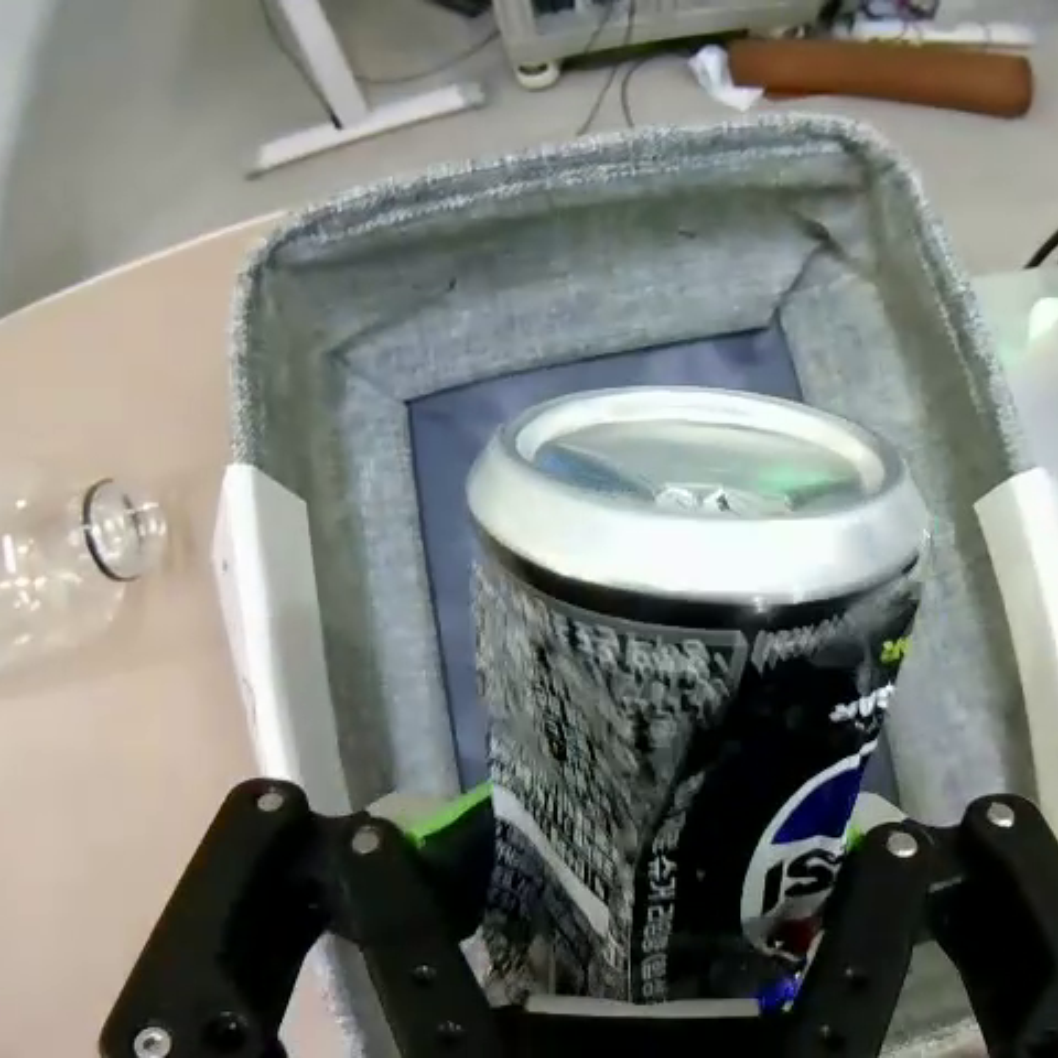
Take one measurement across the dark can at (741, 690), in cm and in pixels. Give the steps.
Real size ≈ 5.1 cm
Edge pixels: (483, 701), (890, 685)
Size in pixels = √((890 - 483)² + (701 - 685)²) = 407 px
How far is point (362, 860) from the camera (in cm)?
9.9
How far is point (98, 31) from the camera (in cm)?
154.4
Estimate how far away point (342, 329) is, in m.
0.292
